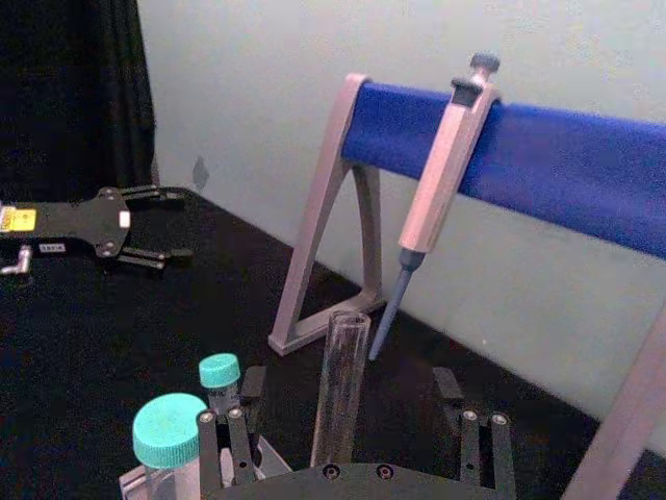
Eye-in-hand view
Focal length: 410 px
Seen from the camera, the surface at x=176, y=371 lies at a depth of 39.4 centimetres.
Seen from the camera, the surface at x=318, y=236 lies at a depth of 40.0 centimetres.
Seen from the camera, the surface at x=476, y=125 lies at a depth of 26.8 centimetres.
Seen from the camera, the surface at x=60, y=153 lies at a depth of 84.6 centimetres.
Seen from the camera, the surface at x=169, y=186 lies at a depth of 90.6 centimetres.
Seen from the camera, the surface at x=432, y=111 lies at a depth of 31.1 centimetres.
